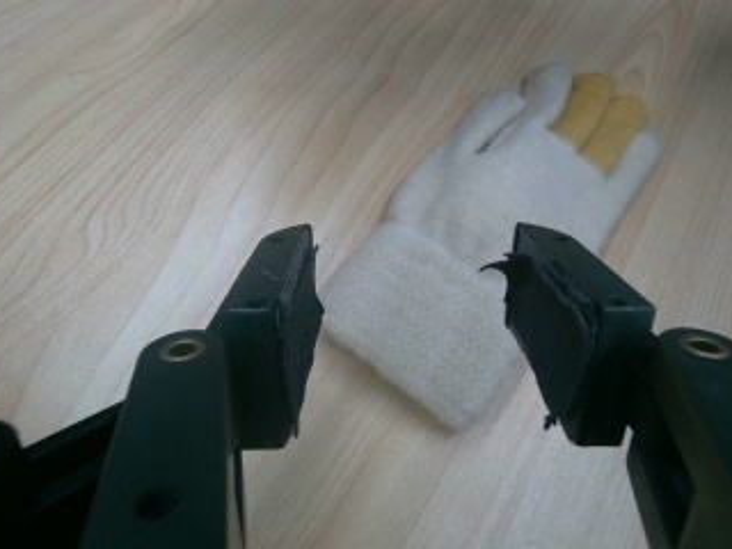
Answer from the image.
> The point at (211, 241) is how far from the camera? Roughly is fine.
roughly 21 cm
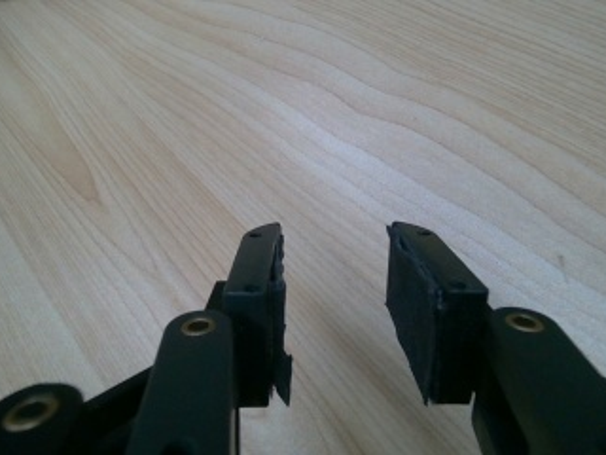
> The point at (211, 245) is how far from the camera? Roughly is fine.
roughly 16 cm
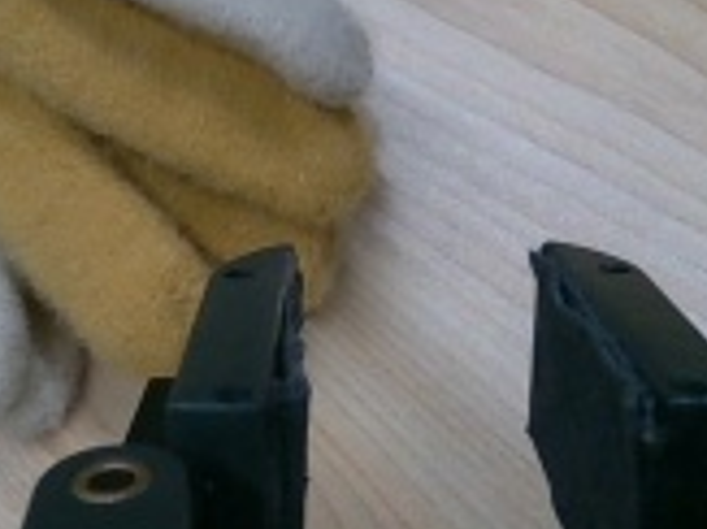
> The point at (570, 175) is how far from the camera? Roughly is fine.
roughly 17 cm
